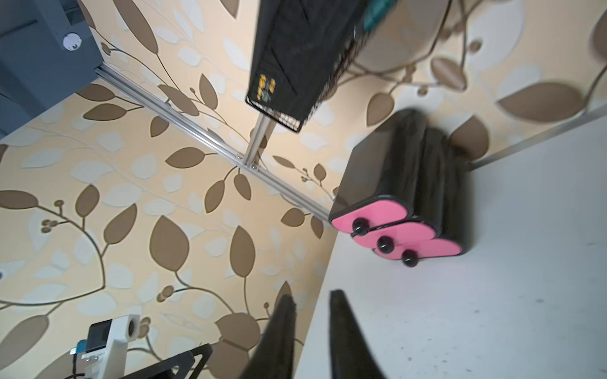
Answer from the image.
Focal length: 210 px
Centering the tool tip on the knob at (384,241) calls for a sideways translation of 13.2 centimeters right.
The approach-axis offset between the TCP and the knob at (384,241) is 23.3 centimeters.
